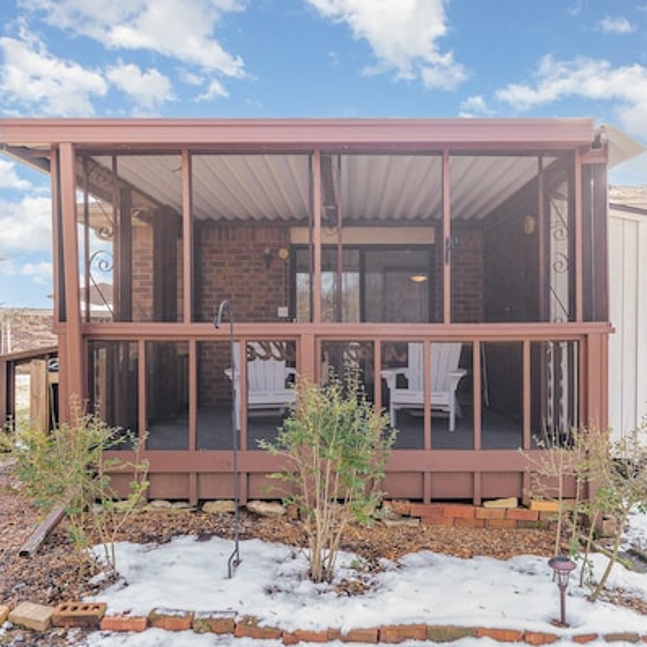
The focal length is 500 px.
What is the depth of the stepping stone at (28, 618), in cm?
241.6
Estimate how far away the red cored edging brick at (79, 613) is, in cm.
241.8
